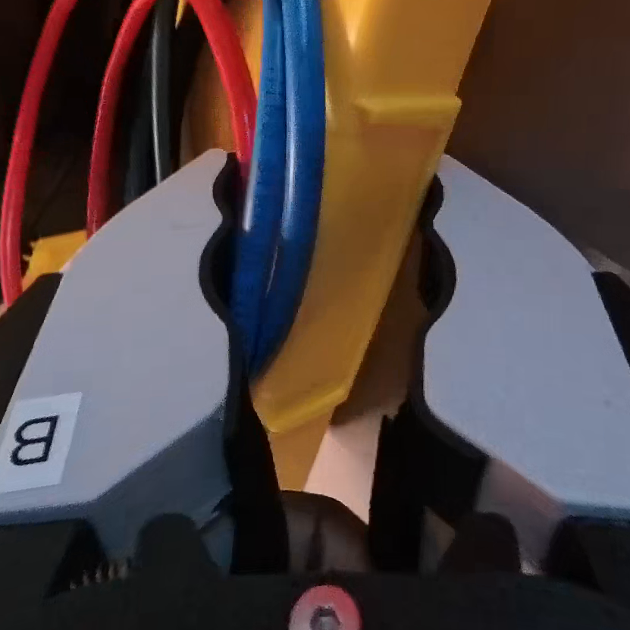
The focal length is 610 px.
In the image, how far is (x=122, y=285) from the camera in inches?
3.60

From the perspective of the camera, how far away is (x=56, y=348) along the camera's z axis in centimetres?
8.3

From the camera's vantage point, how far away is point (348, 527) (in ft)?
0.477

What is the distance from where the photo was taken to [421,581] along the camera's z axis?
57mm

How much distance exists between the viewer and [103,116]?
7.20 inches

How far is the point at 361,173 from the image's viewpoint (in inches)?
3.98

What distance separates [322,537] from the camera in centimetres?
13.7
